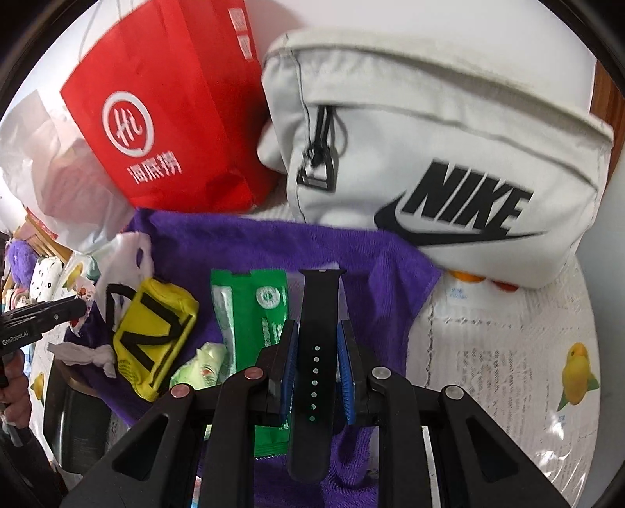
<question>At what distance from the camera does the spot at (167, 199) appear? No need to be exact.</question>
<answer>Roughly 25 cm.</answer>
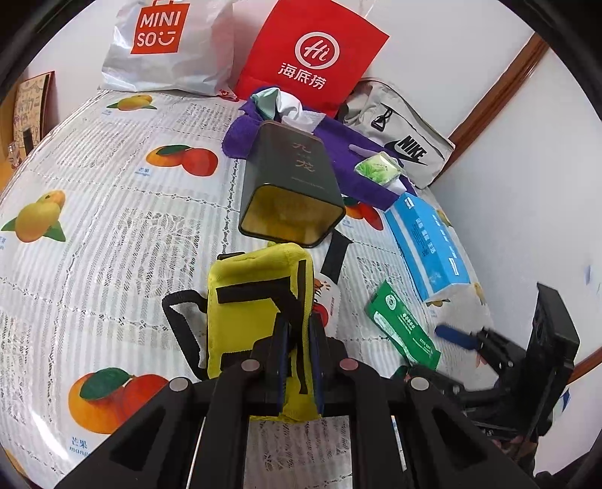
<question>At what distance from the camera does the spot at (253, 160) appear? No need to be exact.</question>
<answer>Roughly 20 cm.</answer>
